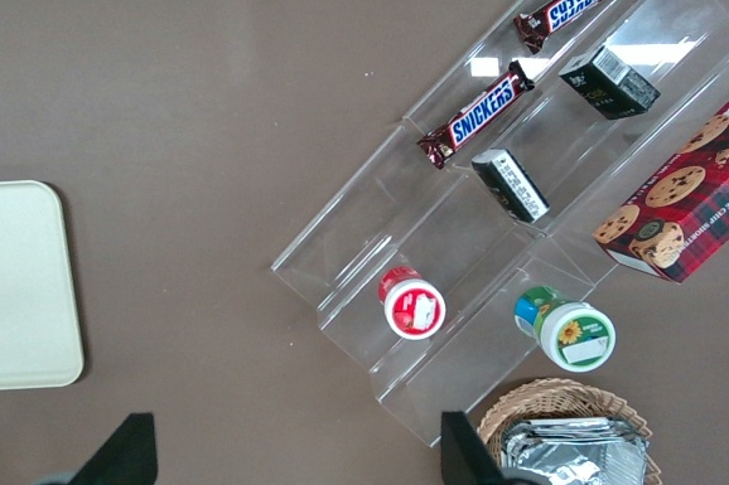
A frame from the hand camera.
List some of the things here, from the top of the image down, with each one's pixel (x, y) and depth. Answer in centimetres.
- small black box: [608, 83], 44.0 cm
- chocolate bar: [439, 145], 49.9 cm
- chocolate bar: [502, 174], 43.7 cm
- white red round container: [414, 309], 40.1 cm
- white green round container: [579, 338], 38.4 cm

